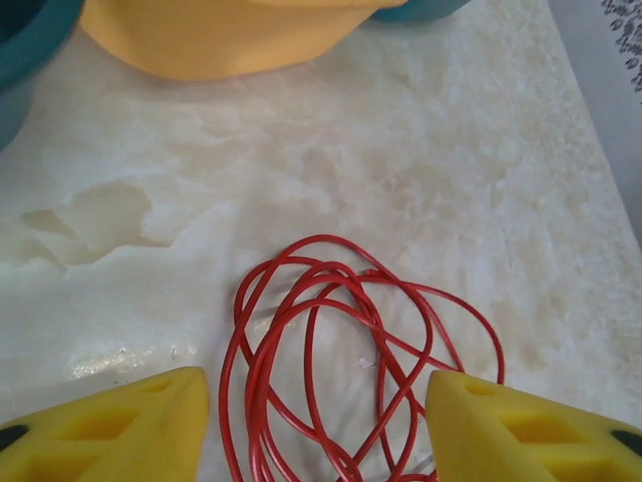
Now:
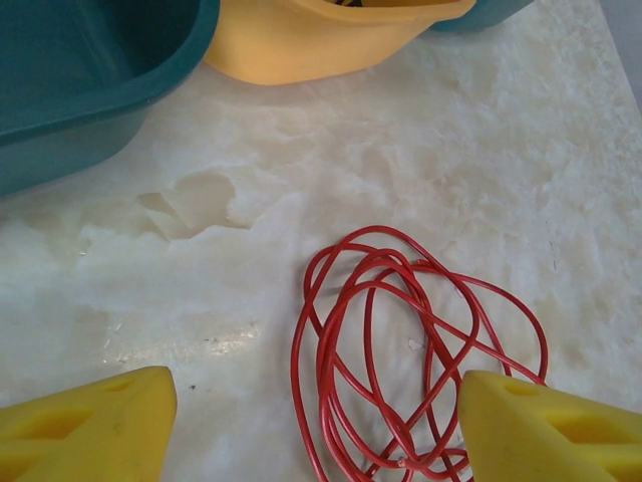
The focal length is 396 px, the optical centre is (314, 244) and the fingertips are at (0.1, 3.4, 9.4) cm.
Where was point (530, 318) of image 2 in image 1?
[485, 325]
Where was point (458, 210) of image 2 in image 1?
[410, 213]
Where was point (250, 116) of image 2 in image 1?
[169, 117]
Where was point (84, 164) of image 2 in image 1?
out of view
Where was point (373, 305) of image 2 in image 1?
[316, 326]
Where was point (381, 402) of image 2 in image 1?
[323, 437]
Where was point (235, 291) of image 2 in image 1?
[151, 321]
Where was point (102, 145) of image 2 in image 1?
out of view
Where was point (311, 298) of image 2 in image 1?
[242, 323]
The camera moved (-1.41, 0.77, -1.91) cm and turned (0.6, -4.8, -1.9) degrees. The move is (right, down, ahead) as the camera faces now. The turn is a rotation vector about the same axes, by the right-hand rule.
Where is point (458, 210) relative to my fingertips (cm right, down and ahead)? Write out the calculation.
Same point in image 1: (410, 213)
Lens distortion: small, but the shift is too small to rely on once the turn is undone
Depth by eye ≈ 25.1 cm
Right of the camera = (x - centre x) · depth / focal length = (458 - 314) · 25.1 / 396 = 9.1 cm
Down from the camera = (y - centre y) · depth / focal length = (210 - 244) · 25.1 / 396 = -2.2 cm
Offset = (right, down, depth) - fingertips = (9.1, -2.2, 25.1) - (0.1, 3.4, 9.4) = (9.0, -5.6, 15.7) cm
Between the fingers? no
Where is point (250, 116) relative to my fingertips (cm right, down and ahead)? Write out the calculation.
Same point in image 1: (169, 117)
Lens distortion: small
Corrected for the turn = (169, 117) rotated by (-0.6, 4.8, 1.9) degrees = (210, 121)
Shift in x = 210 - 250 = -40 px
Pixels from centre = 210 - 314 = -104 px
Depth = (focal length · move right - pixels from centre · move ahead) / shift = (396 · (-1.41) - (-104) · (-1.91)) / (-40) = (-558.36 - 198.64) / (-40) = -757 / (-40) = 18.9 cm
Right of the camera = (x - centre x) · depth / focal length = (250 - 314) · 18.9 / 396 = -3.1 cm
Down from the camera = (y - centre y) · depth / focal length = (116 - 244) · 18.9 / 396 = -6.1 cm
Offset = (right, down, depth) - fingertips = (-3.1, -6.1, 18.9) - (0.1, 3.4, 9.4) = (-3.2, -9.5, 9.5) cm
Between the fingers? no
